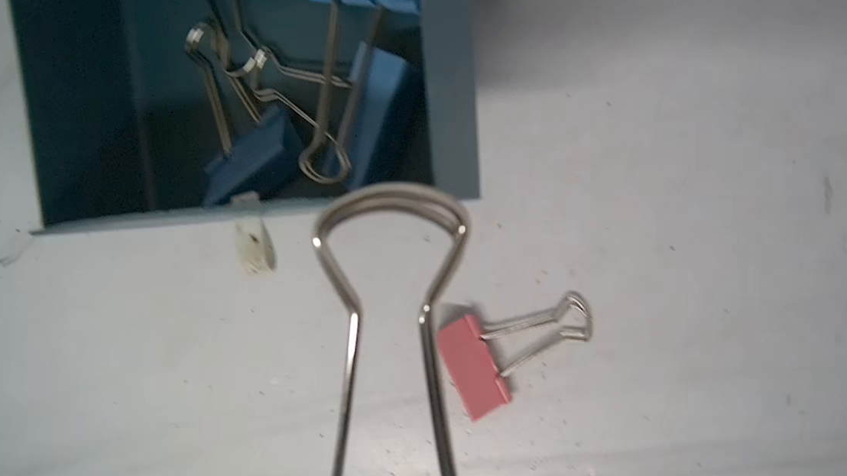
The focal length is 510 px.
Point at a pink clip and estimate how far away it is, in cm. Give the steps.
Pixel: (477, 377)
Edge pixels: (451, 378), (586, 304)
Size in the image = √((586 - 451)² + (378 - 304)²) = 154 px
True size ≈ 8.0 cm
Distance from the camera = focal length · true size / size in the image = 510 · 8.0 / 154 = 26.5 cm
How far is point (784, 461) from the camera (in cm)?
23.5
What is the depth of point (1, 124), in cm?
43.5
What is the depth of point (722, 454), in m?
0.245
